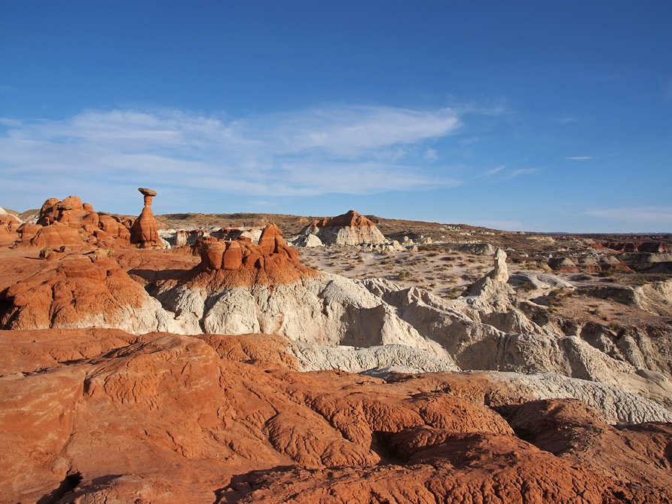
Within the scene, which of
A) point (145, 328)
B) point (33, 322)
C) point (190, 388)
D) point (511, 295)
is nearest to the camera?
point (190, 388)

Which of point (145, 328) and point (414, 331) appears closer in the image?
point (145, 328)

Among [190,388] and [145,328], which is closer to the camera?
[190,388]

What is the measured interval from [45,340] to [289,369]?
17.6 ft

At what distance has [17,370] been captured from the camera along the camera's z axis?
675cm

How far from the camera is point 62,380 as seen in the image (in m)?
5.80

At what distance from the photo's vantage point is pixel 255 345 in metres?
11.4

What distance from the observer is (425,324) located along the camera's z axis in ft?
58.7

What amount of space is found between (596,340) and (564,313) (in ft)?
11.7

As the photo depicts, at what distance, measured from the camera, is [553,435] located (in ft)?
26.1

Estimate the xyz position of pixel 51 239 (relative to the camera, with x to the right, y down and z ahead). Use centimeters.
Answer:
(-1630, -68, 2359)

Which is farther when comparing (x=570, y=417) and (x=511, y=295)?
(x=511, y=295)

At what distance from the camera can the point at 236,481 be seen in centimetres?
527

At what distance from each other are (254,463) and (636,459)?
6.17 metres

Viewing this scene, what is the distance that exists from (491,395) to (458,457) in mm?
4440

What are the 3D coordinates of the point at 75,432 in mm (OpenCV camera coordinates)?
(-3456, 2392, 5476)

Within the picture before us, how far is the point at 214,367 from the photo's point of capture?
741cm

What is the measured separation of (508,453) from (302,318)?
1158 centimetres

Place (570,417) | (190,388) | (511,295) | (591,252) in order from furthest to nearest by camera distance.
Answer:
(591,252)
(511,295)
(570,417)
(190,388)

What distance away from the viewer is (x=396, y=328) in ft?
54.4

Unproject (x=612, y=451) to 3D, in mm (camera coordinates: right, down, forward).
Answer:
(4529, 3283, 7086)

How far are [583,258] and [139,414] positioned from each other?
5324 centimetres

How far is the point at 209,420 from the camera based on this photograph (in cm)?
666
